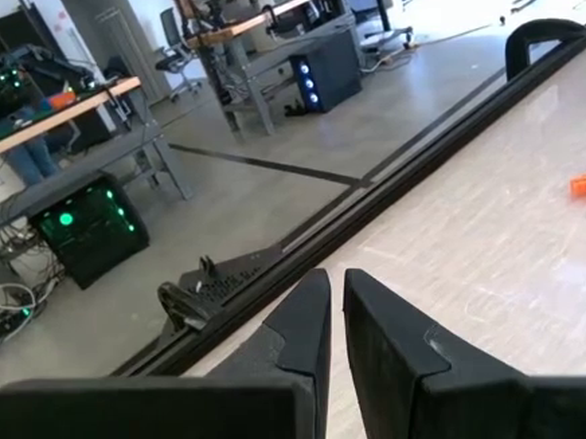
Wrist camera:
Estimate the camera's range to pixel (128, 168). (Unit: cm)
approximately 323.4 centimeters
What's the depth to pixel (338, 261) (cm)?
approximately 38.5 centimeters
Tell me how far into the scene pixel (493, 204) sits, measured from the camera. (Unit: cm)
approximately 37.7 centimeters
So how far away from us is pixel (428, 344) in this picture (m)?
approximately 0.067 meters
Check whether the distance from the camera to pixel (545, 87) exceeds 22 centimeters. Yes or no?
yes
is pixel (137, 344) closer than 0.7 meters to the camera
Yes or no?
no
